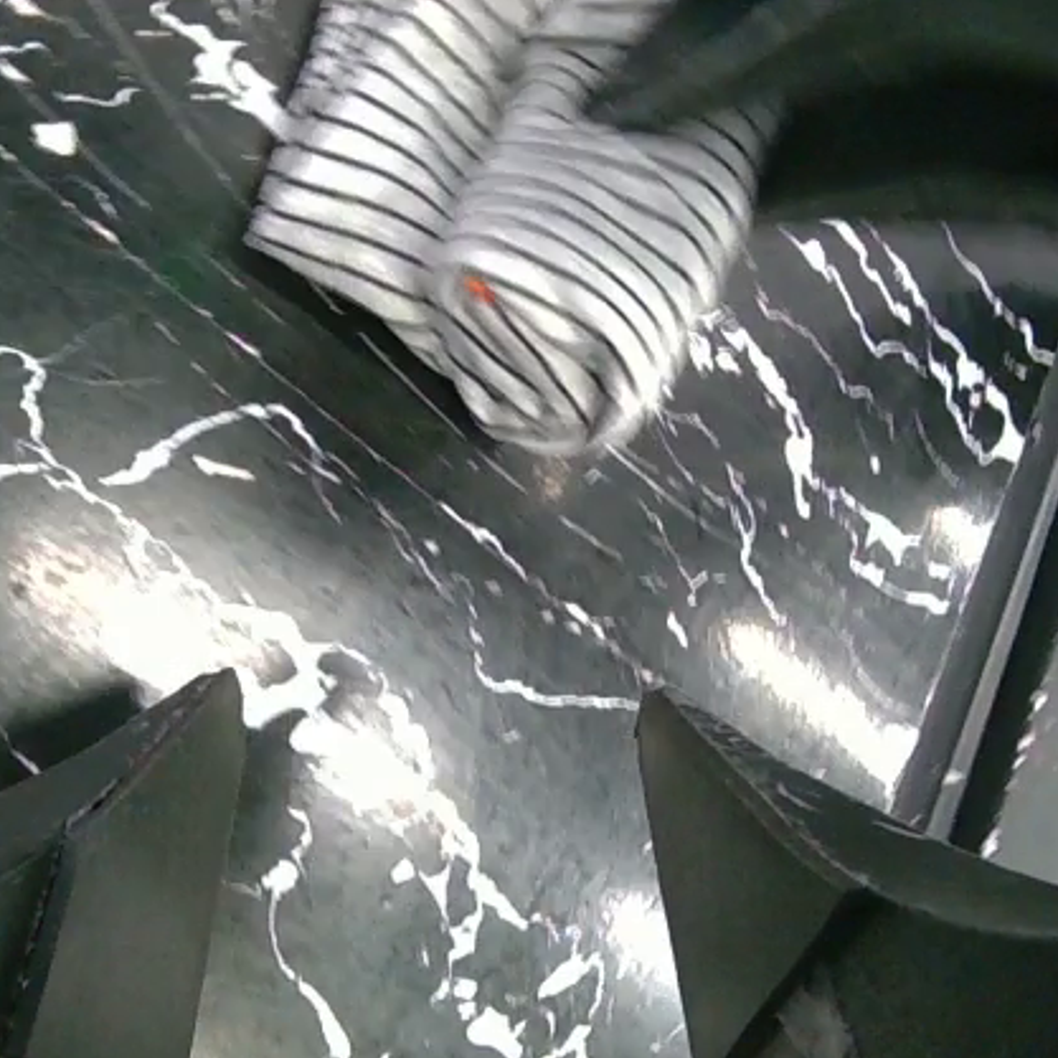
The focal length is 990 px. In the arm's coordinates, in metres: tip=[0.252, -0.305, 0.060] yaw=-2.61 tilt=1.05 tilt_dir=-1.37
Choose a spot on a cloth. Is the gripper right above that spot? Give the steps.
Cloth: at (541, 247)
Spot straight below the gripper: (318, 704)
Offset right in the picture ≈ 0.020 m
Offset up in the picture ≈ 0.080 m
Picture right, in the arm's axes = (cos(yaw), sin(yaw)) = (cos(-2.61), sin(-2.61)) = (-0.862, -0.507)
Picture up, in the arm's axes = (-sin(yaw), cos(yaw)) = (0.507, -0.862)
Move = offset right * picture right + offset up * picture up = 0.020 * (-0.862, -0.507) + 0.080 * (0.507, -0.862) = (0.023, -0.079) m
Target = tip + move = (0.252, -0.305) + (0.023, -0.079) = (0.275, -0.384) m
Distance to move = sqrt(0.023^2 + (-0.079)^2) = 0.082 m
Lined up (within 0.02 m)? 0.082 >= 0.02, so no
